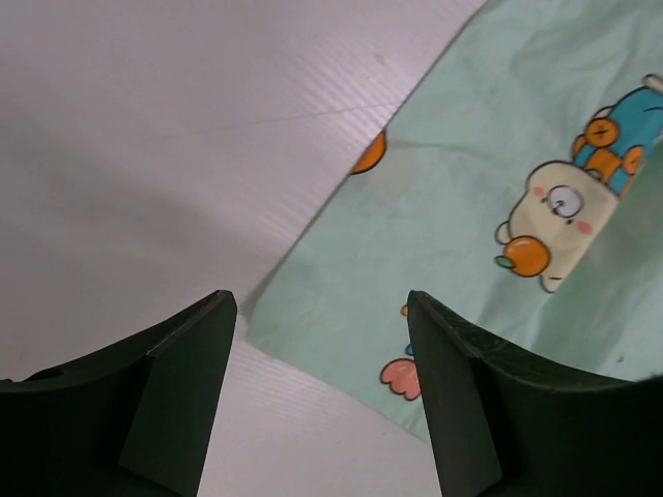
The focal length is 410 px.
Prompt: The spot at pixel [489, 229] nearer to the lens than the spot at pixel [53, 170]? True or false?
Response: False.

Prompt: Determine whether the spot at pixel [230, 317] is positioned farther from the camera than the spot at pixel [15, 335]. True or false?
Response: False.

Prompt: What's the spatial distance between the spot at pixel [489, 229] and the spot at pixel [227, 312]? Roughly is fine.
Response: 6 inches.

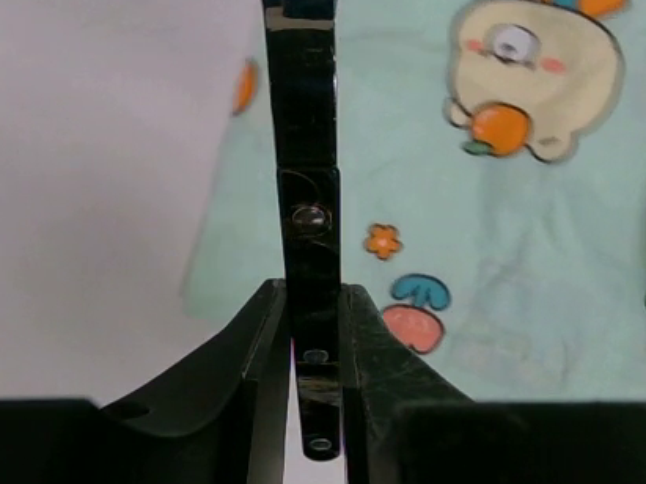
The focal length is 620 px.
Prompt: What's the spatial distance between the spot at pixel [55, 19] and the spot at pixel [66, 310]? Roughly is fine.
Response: 5 inches.

